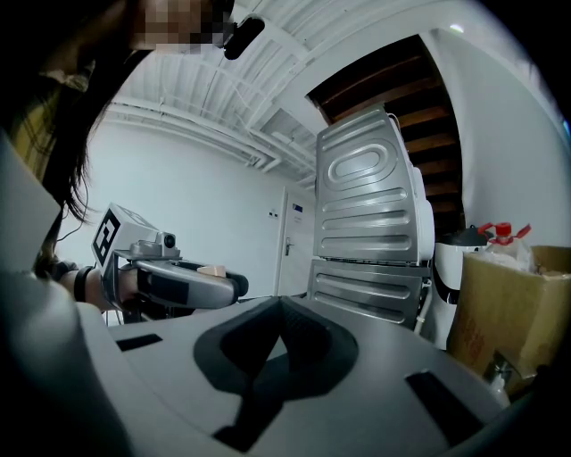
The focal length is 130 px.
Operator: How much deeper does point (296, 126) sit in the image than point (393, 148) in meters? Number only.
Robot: 1.156
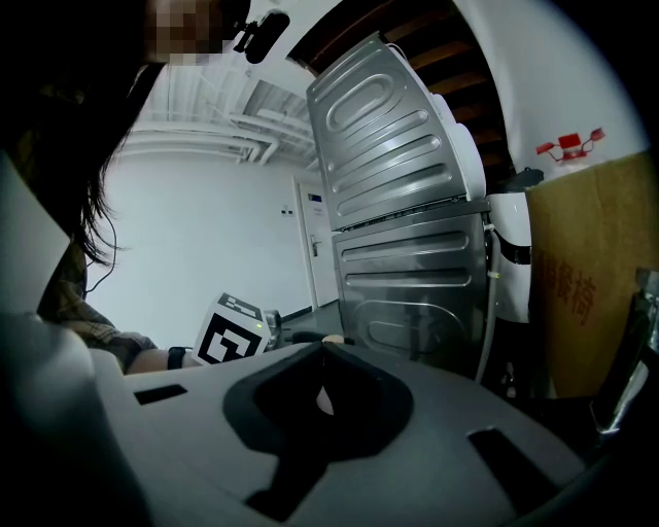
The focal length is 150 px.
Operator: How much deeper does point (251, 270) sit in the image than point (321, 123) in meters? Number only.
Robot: 1.167
